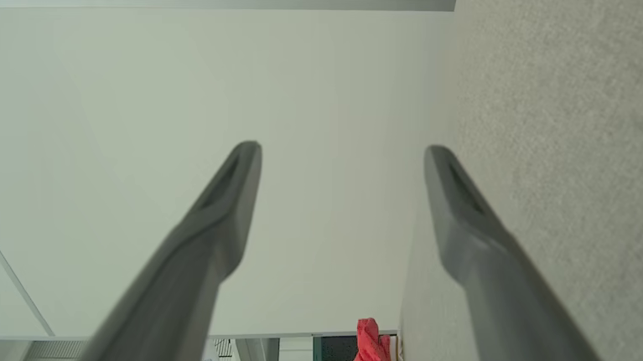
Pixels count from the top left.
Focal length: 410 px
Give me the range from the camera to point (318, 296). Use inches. Approximately 46 inches
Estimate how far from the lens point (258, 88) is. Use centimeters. Approximately 74 centimeters
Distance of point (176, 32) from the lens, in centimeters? Approximately 67 centimeters
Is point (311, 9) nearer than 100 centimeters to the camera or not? Yes
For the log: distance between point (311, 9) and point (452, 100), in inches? Approximately 15 inches
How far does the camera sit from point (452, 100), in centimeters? Approximately 34 centimeters
